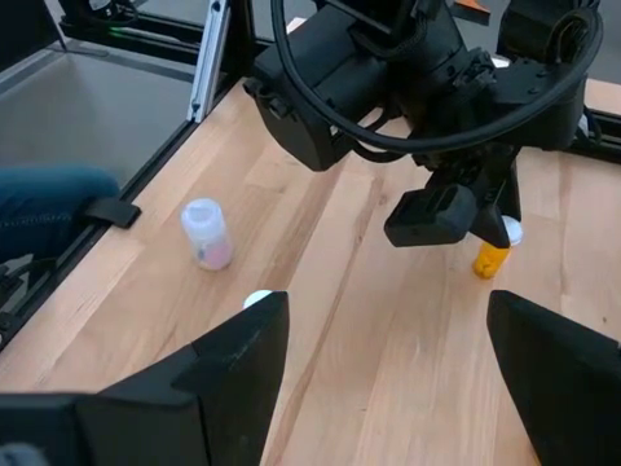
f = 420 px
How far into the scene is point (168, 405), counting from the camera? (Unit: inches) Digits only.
2.1
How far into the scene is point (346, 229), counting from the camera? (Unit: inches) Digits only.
16.0
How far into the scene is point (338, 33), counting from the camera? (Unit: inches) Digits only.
8.6
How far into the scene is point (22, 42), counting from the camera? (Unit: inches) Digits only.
82.7
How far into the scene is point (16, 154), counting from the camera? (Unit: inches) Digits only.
69.9
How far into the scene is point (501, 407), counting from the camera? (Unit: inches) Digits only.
11.7
